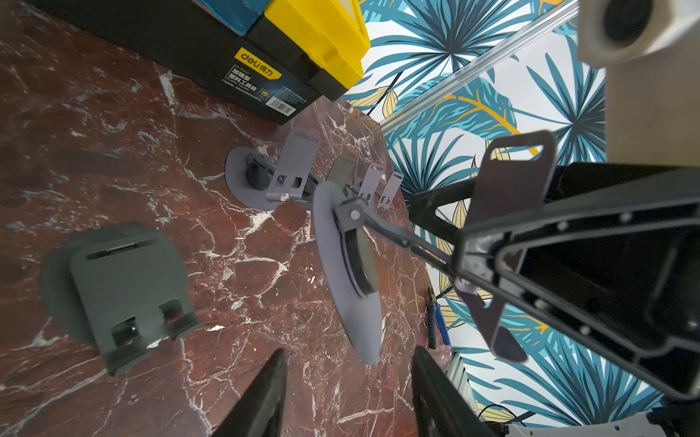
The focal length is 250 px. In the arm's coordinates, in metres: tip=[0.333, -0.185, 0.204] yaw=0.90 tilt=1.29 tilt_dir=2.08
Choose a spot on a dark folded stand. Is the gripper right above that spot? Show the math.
Dark folded stand: pixel (124, 279)
Going straight down, the gripper lands at: (152, 380)
Error right in the image ≈ -0.049 m
Error up in the image ≈ 0.055 m
Image right, in the arm's axes = (cos(yaw), sin(yaw)) = (cos(0.90), sin(0.90)) = (0.622, 0.783)
Image up, in the arm's axes = (-sin(yaw), cos(yaw)) = (-0.783, 0.622)
Move = error right × image right + error up × image up = -0.049 × (0.622, 0.783) + 0.055 × (-0.783, 0.622) = (-0.074, -0.004) m
Target = tip + move = (0.333, -0.185) + (-0.074, -0.004) = (0.259, -0.189) m
Length of the move = √((-0.074)² + (-0.004)²) = 0.074 m
Lined up (within 0.02 m)? 0.074 ≥ 0.02, so no
